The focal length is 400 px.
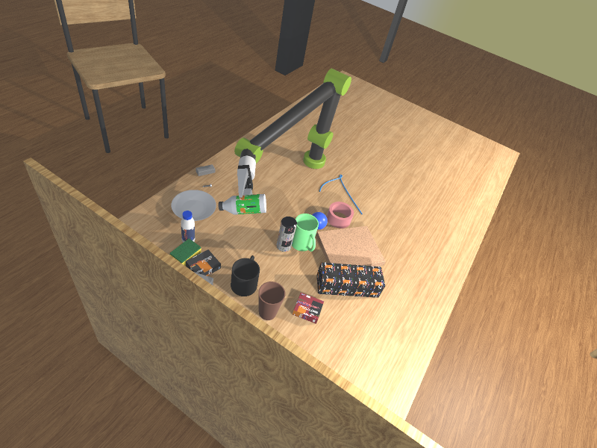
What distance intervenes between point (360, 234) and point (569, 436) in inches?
53.52

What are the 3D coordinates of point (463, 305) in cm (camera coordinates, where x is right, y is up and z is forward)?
(89.5, -43.9, 218.1)

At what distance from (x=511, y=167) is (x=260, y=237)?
1.39 meters

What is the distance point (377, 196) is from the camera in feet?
5.61

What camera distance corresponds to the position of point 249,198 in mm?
1313

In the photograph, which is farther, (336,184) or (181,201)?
(336,184)

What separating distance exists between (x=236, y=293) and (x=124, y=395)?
740 millimetres

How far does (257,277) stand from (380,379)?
46.9cm

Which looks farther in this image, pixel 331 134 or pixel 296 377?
pixel 331 134

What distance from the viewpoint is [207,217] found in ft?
4.72

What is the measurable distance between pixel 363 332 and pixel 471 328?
43.25 inches

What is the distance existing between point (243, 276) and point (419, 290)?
0.61 meters

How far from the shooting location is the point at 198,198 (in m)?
1.51

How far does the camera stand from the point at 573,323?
2.23m

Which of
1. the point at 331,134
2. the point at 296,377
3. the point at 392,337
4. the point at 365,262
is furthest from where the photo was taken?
the point at 331,134

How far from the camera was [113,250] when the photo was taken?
1.00 metres

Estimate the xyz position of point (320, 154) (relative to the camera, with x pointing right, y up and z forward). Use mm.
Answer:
(95, 300, 1731)

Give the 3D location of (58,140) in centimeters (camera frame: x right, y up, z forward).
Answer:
(-148.8, 51.6, 249.9)

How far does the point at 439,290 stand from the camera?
1.43 metres

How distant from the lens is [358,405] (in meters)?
0.75

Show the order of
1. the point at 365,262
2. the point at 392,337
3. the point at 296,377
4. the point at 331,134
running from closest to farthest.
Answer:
the point at 296,377 < the point at 392,337 < the point at 365,262 < the point at 331,134

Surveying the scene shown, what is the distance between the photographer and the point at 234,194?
157.3cm
